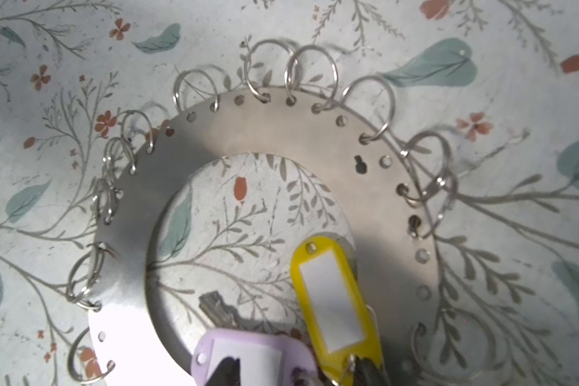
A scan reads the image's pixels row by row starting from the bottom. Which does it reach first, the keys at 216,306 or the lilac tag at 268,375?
The lilac tag.
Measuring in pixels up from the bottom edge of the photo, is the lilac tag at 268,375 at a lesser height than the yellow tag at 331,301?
Yes.
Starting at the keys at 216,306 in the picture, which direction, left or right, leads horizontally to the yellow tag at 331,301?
Right.
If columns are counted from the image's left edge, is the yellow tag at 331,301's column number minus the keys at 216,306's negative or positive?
Positive.
